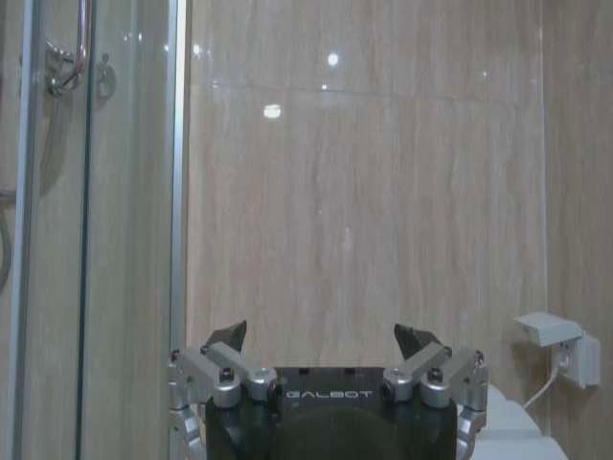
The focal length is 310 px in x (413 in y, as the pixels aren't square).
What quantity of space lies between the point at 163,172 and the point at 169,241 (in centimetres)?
12.4

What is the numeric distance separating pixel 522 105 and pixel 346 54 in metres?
0.532

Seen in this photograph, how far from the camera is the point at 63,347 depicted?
421 mm

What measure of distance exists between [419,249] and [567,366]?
43.0 cm

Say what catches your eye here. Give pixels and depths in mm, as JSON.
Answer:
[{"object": "back wall", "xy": [321, 337], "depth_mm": 792}]

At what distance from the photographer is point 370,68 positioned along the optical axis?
0.902 metres

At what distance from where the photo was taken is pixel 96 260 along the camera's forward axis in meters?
0.483

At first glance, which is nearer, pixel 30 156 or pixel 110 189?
pixel 30 156

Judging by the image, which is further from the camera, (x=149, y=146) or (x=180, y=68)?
(x=180, y=68)

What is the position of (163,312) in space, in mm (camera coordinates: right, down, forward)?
(-334, 136, 733)

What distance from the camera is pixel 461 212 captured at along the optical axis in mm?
860

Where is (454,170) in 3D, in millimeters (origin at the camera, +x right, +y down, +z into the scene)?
(418, -138, 875)

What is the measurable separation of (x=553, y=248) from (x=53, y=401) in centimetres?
115.3

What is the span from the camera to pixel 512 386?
0.807 meters

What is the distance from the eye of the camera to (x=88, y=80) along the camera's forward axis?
446mm

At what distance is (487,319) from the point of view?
826 millimetres

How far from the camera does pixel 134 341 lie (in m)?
0.637

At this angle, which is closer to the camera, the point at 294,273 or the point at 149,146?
the point at 149,146
